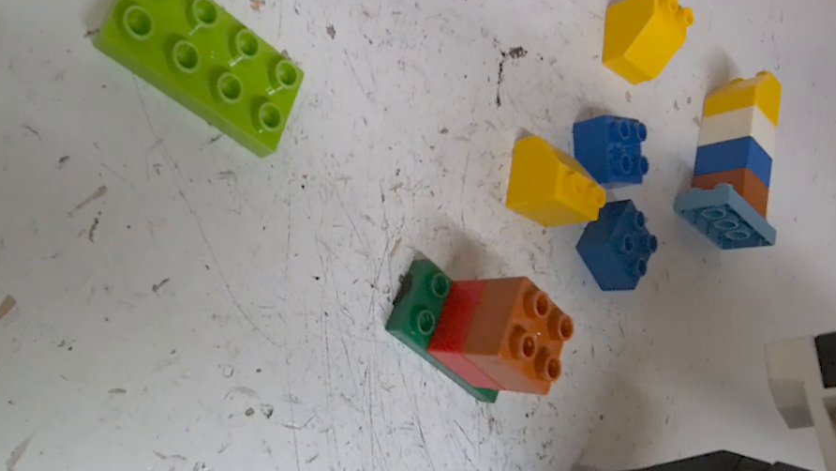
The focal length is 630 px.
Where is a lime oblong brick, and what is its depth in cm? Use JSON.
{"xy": [170, 34], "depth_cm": 19.4}
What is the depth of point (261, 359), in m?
0.222
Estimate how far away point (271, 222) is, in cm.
22.5
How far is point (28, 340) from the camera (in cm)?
17.9
